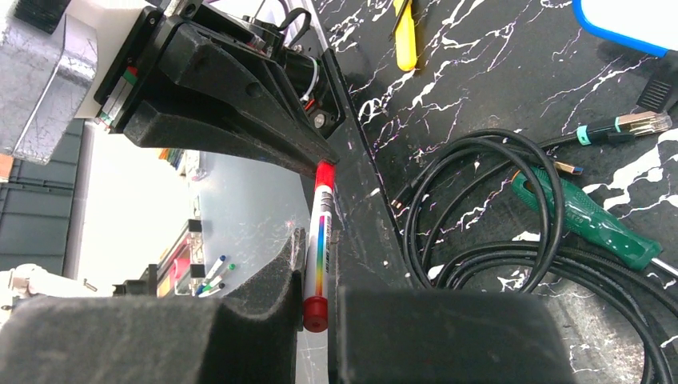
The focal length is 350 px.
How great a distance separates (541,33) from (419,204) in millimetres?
166

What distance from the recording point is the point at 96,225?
6.841 feet

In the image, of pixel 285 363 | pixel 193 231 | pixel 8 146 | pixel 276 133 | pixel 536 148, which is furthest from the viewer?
pixel 193 231

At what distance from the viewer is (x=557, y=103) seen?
247mm

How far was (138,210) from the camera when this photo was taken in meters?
2.287

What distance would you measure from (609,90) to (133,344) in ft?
0.937

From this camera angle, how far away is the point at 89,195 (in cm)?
214.4

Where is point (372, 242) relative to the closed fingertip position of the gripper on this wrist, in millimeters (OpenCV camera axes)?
(43, 33, 221)

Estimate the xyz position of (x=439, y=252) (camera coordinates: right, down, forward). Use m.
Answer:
(0.088, 0.050, 0.304)

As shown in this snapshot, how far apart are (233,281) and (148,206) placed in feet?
6.738

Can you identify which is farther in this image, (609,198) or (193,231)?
(193,231)

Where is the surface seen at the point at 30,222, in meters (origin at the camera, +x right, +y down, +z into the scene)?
(-1.688, 0.144, 1.874)

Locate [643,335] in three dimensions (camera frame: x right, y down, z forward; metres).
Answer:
(0.163, 0.075, 0.184)

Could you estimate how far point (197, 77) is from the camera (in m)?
0.153

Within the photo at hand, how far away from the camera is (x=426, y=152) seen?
32.9 centimetres

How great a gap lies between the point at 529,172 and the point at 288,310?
21.2 cm

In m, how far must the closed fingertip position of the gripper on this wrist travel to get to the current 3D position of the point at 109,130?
0.110

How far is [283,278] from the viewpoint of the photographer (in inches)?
3.47

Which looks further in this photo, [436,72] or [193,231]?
[193,231]

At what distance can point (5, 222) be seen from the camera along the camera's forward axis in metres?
1.802

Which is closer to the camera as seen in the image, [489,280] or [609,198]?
[609,198]

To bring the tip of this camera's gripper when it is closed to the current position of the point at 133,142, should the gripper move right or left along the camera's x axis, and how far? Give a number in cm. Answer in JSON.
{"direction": "left", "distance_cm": 8.7}

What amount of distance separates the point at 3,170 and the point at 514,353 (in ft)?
8.696

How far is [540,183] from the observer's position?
0.219 meters

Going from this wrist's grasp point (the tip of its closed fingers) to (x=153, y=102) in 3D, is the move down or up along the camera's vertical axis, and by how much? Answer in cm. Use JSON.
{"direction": "up", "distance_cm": 6.0}

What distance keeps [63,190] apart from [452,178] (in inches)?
97.46

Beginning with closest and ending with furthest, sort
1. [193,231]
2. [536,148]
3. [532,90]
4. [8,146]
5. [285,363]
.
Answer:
[285,363] < [8,146] < [536,148] < [532,90] < [193,231]
